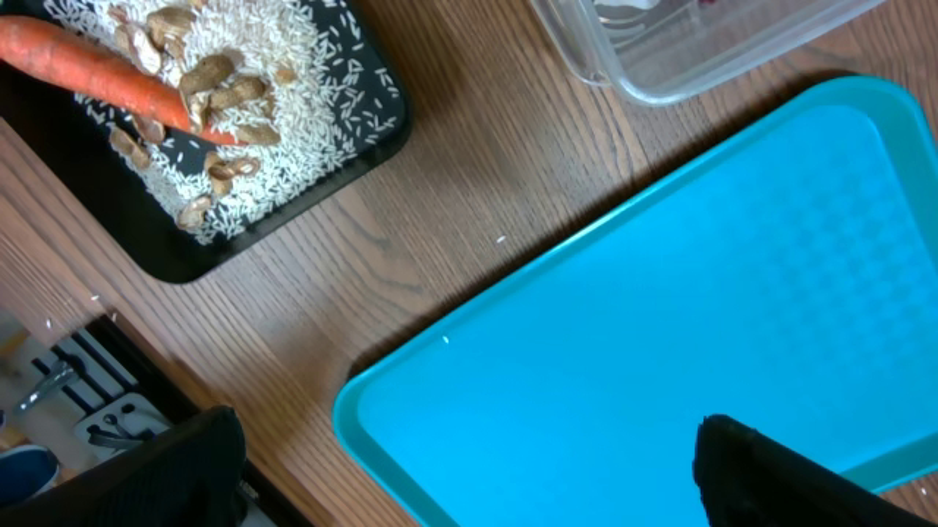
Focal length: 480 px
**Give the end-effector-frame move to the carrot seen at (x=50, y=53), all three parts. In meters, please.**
0.218 m left, 0.063 m up and 0.197 m forward in the gripper frame.

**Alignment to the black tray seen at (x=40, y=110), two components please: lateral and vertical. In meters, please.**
Adjust 0.249 m left and 0.033 m up.

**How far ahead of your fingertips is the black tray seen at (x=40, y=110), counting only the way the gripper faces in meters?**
0.213 m from the fingertips.

